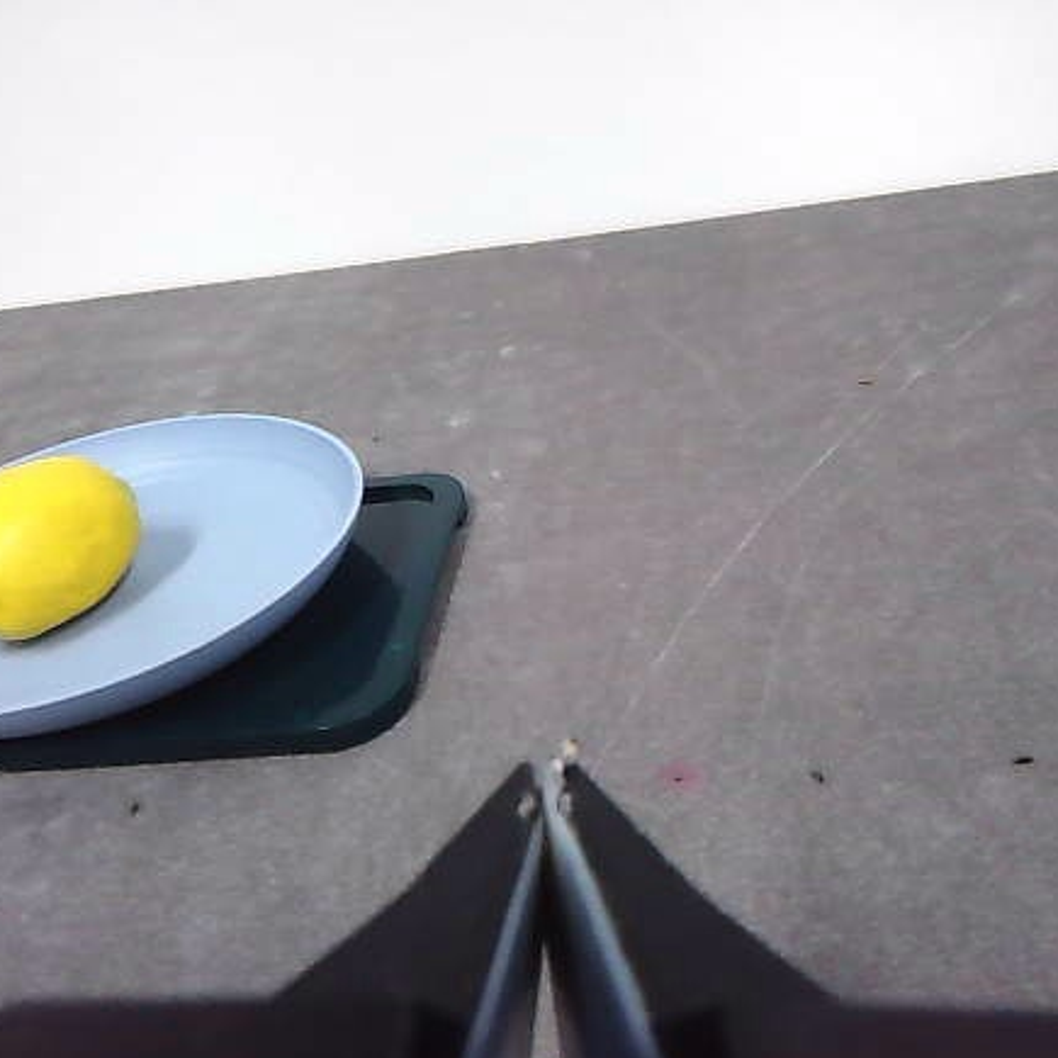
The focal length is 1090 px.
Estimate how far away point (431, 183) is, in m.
0.728
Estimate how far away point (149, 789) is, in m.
0.325
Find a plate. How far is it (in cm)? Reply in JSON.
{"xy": [249, 499], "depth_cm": 44.3}
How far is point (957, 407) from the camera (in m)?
0.450
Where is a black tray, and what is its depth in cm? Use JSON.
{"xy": [336, 674], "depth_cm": 35.0}
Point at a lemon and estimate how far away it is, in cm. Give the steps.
Pixel: (37, 536)
Opposite edges: (8, 467), (54, 626)
Span in pixels = √((54 − 8)² + (626 − 467)²) = 166 px
True span ≈ 5.8 cm
Depth = focal length × true span ÷ span in pixels = 1090 × 5.8 ÷ 166 = 38.1 cm
